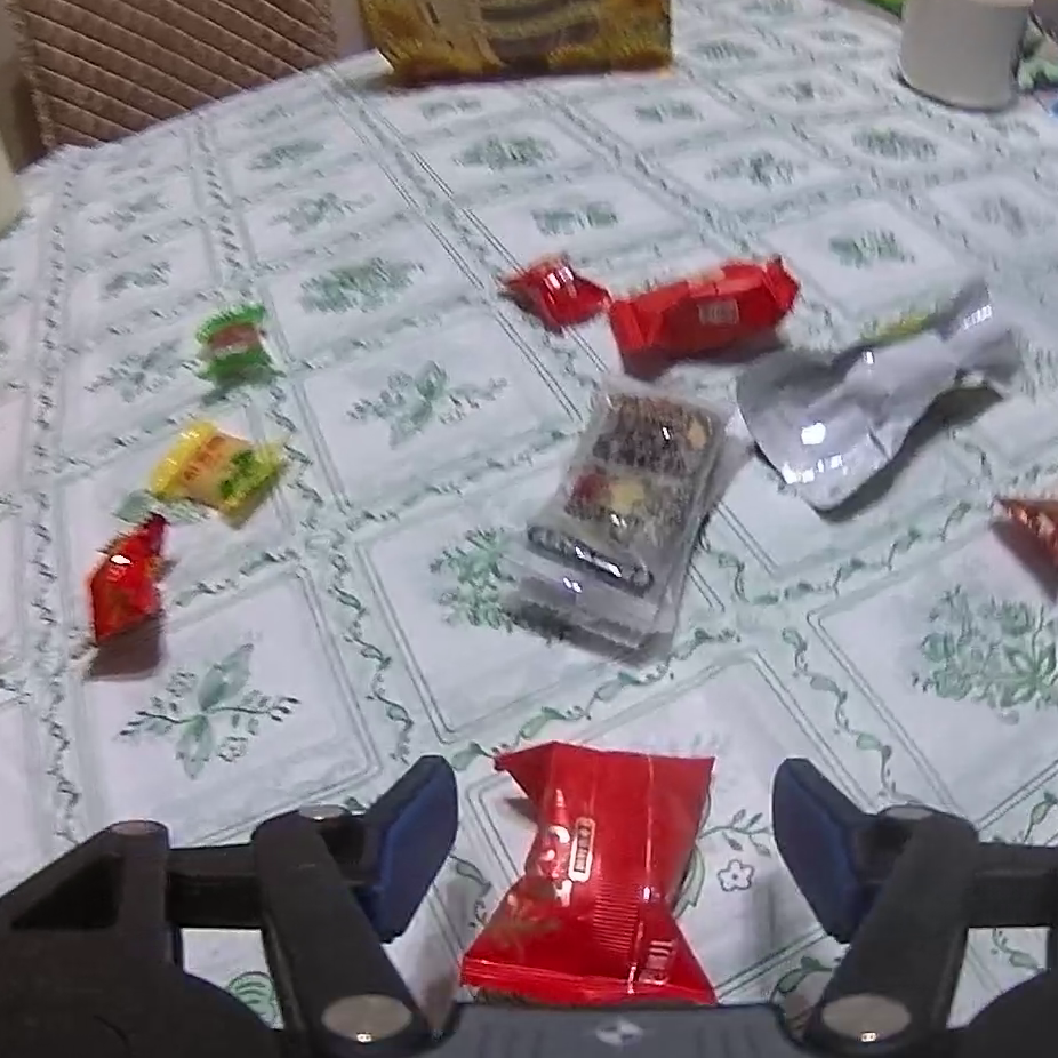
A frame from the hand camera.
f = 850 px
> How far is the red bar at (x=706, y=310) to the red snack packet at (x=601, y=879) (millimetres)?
The vector from the red bar to the red snack packet has a length of 194 mm.
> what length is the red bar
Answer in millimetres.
Taking its longest dimension, the red bar measures about 66 mm.
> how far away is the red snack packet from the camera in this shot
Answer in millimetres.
Measured from the camera, the red snack packet is 157 mm away.
